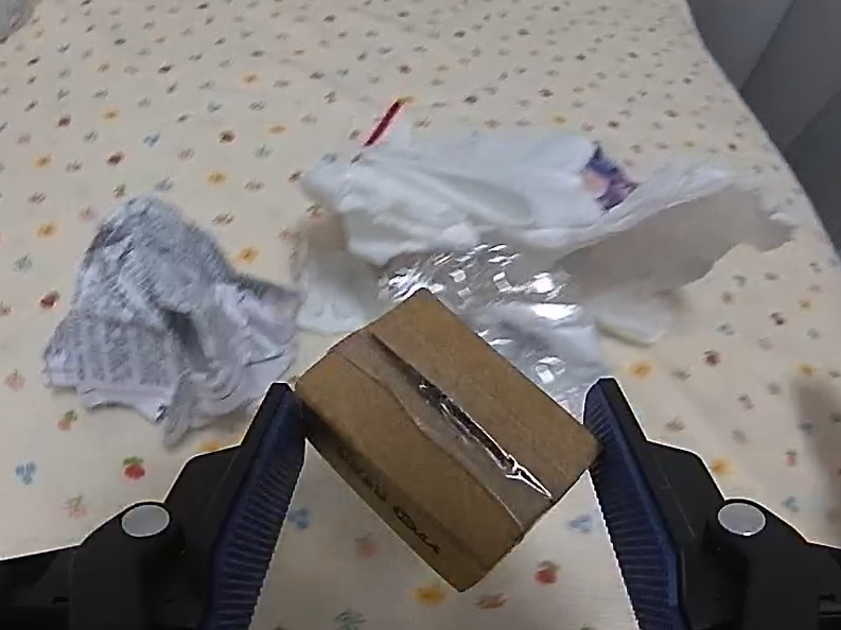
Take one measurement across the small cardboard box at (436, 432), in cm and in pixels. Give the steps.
True size ≈ 3.5 cm
Edges: (366, 503), (507, 362)
Apparent size = √((507 − 366)² + (503 − 362)²) = 199 px
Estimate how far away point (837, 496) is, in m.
0.212
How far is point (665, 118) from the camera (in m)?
0.408
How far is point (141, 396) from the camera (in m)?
0.187
